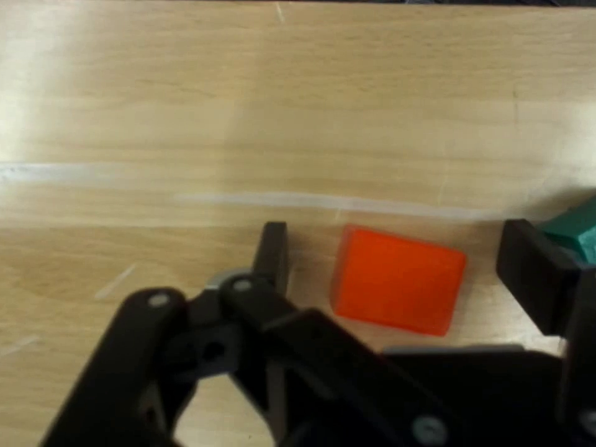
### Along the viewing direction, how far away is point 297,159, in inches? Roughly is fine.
From the viewpoint of this photo, point 297,159 is 6 in away.

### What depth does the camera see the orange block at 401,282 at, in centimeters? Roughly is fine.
The orange block at 401,282 lies at roughly 15 cm from the camera.

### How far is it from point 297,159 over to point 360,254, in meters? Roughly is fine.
Going straight from point 297,159 to point 360,254 covers 0.04 m.

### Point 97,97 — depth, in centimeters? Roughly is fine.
Point 97,97 appears at a camera distance of 17 cm.

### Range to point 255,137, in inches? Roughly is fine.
From the lens, point 255,137 is about 7 in away.

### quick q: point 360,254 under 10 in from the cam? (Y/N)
Y

